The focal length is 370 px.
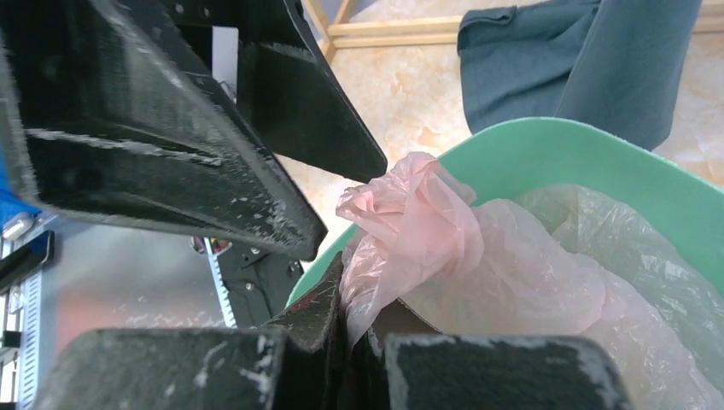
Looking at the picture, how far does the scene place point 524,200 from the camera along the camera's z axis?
0.24 m

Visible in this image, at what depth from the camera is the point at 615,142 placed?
17.7cm

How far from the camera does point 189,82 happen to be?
0.09 metres

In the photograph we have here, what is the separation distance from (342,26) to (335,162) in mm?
540

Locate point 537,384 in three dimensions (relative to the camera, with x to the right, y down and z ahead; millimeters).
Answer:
(15, 15, 30)

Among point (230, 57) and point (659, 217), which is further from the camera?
point (659, 217)

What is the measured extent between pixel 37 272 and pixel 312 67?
81.7cm

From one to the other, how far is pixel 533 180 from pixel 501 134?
44 millimetres

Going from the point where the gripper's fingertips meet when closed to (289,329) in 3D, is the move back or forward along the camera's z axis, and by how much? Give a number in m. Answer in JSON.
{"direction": "back", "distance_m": 0.075}

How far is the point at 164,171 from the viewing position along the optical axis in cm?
10.1

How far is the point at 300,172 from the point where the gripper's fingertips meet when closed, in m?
0.44

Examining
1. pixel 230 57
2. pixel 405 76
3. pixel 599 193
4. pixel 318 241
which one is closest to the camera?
pixel 318 241

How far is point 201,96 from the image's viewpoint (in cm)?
8.9

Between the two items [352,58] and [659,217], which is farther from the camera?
[352,58]

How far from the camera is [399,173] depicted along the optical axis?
4.39 inches

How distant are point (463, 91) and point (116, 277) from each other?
0.63 m

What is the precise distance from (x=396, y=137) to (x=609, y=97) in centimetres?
29.8

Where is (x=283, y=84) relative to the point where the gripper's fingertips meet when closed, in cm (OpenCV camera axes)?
(-3.0, -7.4, 1.1)

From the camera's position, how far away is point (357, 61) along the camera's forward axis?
63.4cm

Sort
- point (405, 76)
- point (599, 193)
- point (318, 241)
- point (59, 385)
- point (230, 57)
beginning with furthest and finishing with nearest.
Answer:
point (405, 76) → point (599, 193) → point (230, 57) → point (318, 241) → point (59, 385)

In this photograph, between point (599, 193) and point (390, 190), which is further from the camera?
point (599, 193)

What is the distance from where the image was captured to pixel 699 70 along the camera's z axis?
0.43 meters

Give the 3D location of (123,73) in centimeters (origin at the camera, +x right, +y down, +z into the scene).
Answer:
(-6.0, -3.4, 9.2)

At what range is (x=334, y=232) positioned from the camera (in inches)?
20.07

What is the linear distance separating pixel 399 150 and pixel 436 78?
5.27 inches

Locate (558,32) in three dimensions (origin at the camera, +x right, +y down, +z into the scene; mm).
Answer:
(266, -237, 494)

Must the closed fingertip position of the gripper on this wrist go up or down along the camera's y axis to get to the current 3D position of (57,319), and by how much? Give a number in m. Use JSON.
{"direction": "down", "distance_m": 0.169}
